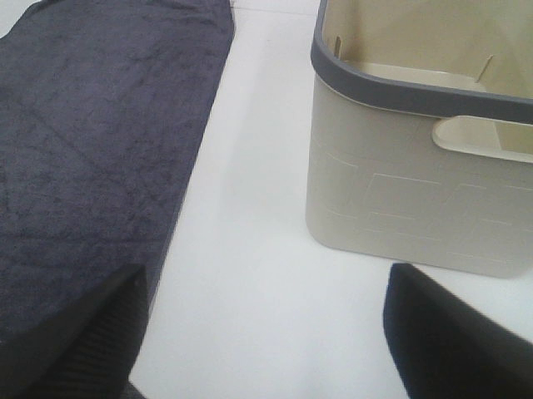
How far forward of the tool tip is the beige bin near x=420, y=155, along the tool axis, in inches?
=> 6.1 inches
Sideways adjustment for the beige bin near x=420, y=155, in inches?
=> 4.1 inches to the right
